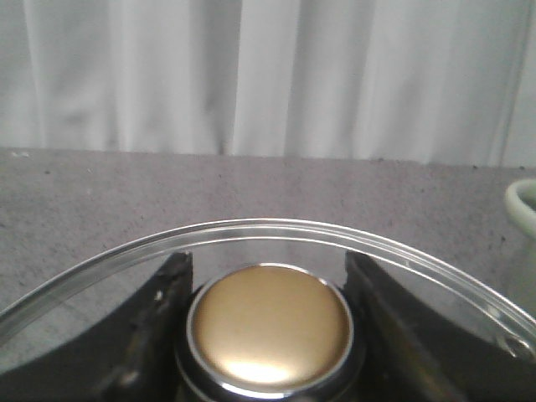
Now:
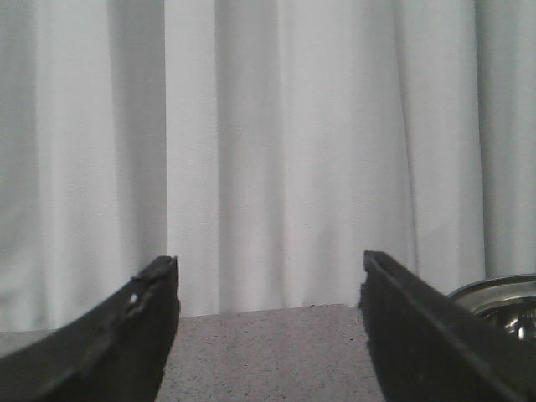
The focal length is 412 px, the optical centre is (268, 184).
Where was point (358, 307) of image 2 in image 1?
[430, 165]
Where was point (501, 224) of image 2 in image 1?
out of view
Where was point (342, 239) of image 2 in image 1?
[429, 89]
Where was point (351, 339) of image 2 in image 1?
[422, 190]
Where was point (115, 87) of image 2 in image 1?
out of view
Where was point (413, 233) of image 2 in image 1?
[513, 90]
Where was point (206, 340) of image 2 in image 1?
[271, 176]
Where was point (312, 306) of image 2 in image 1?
[382, 159]
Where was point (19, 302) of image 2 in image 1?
[92, 122]
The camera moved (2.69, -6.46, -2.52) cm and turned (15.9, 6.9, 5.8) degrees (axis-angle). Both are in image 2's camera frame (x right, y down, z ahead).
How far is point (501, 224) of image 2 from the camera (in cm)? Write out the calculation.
Match in image 1: out of view, so can't triangulate
Estimated depth ≈ 64.3 cm
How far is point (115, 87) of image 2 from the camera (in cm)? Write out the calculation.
Match in image 1: out of view, so can't triangulate
Estimated depth ≈ 55.4 cm
